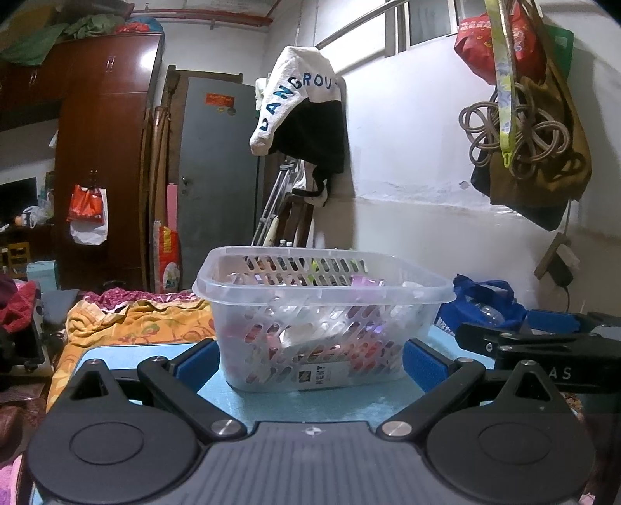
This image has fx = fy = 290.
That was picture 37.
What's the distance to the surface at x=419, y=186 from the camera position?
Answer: 98.0 cm.
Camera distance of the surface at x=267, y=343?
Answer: 27.8 cm.
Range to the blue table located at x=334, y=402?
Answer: 29.6 cm.
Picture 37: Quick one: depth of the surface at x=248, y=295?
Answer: 24.3 cm.
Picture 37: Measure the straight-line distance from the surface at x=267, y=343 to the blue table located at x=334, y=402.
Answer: 10.1 cm.
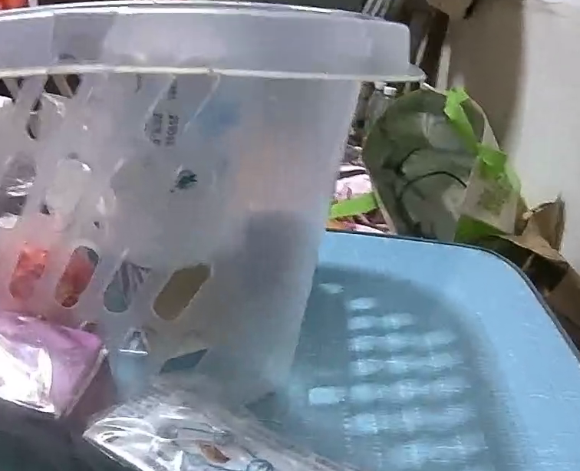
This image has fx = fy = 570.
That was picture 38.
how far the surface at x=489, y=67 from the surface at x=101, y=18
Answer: 123.8 cm.
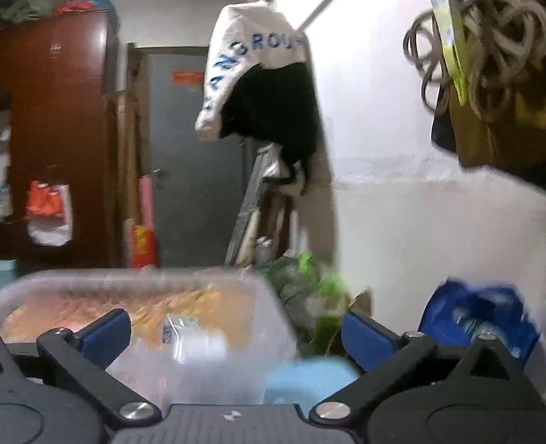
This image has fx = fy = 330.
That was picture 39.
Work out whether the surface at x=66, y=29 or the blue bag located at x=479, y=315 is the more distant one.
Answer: The surface at x=66, y=29.
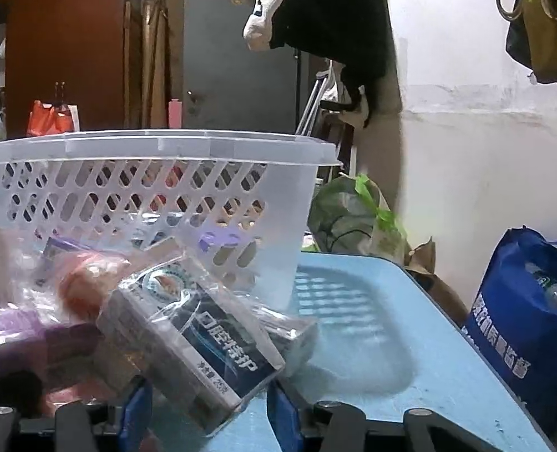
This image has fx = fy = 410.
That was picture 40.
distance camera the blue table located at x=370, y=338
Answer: 28.6 cm.
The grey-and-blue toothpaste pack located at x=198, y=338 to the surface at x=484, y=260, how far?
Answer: 85.7 cm.
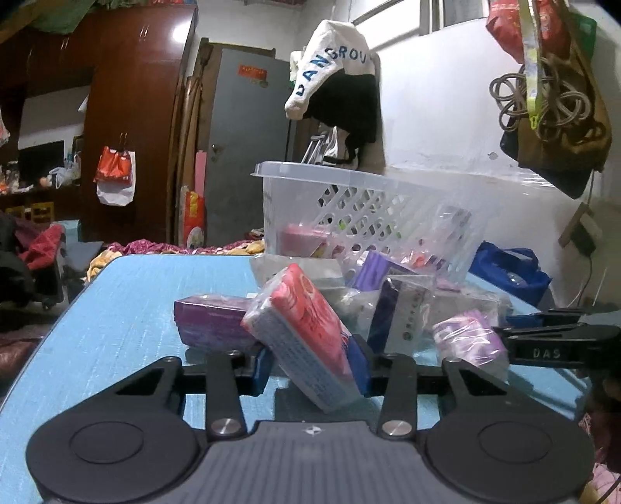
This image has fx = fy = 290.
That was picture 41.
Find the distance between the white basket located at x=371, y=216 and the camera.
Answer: 25.8 cm.
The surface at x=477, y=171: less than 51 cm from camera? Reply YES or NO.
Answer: NO.
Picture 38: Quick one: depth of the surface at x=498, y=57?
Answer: 116.8 cm.
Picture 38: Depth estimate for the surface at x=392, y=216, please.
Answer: 98.6 cm.
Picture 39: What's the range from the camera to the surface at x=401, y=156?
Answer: 84.1 cm.
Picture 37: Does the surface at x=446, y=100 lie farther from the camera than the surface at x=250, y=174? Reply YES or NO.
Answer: NO.
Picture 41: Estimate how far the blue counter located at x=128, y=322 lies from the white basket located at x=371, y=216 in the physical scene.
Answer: 23.2 cm.
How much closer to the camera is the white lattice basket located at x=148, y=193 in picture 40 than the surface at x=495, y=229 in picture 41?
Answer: 51.2 cm.
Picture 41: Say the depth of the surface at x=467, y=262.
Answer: 33.3 cm.
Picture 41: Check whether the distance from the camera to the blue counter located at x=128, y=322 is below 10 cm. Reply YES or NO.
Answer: NO.
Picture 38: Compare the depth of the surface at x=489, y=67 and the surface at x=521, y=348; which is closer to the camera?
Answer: The surface at x=521, y=348.
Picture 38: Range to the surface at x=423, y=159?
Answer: 93.3 cm.
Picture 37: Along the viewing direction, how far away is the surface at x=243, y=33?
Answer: 222.6 cm.
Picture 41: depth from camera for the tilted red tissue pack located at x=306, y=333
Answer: 12.3 cm.
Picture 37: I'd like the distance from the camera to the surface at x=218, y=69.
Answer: 227.1 cm.
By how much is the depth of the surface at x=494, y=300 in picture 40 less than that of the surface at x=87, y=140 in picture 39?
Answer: 146.3 cm.
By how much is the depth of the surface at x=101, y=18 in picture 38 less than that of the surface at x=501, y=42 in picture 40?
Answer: 61.5 cm.
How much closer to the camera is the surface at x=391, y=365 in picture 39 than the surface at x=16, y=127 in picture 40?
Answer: 206.6 cm.
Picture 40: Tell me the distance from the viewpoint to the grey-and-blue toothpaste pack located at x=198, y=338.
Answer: 12.2 cm.
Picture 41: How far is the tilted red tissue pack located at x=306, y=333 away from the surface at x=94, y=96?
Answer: 262.4 cm.
